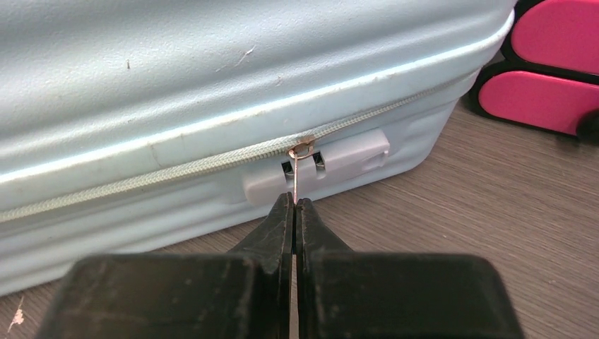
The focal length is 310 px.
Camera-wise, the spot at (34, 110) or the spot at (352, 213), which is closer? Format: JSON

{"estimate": "spot at (34, 110)"}

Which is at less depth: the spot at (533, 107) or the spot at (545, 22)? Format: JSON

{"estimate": "spot at (545, 22)"}

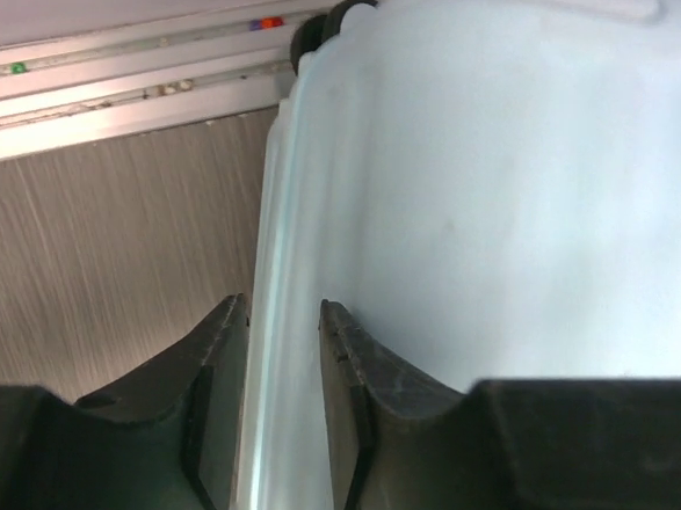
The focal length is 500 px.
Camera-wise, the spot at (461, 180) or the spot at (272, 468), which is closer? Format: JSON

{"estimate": "spot at (461, 180)"}

